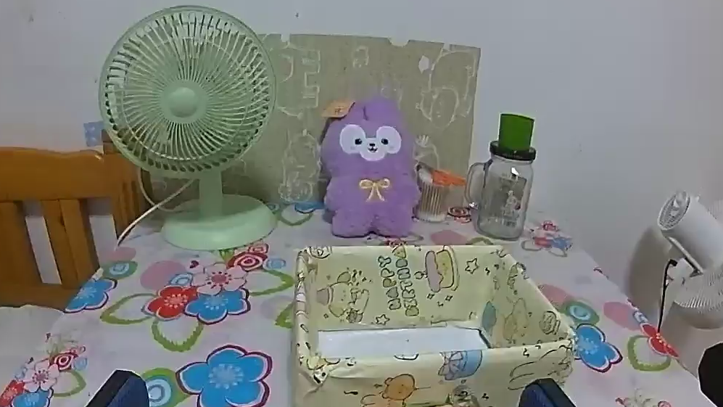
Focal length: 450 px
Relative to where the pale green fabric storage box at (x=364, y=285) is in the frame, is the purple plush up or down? up
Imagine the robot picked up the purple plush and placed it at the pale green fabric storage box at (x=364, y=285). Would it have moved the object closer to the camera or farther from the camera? closer
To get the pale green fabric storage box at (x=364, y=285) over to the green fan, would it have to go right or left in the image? left
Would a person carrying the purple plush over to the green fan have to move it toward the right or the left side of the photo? left
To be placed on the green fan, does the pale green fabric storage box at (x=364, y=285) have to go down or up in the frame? up
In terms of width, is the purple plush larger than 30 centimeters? no
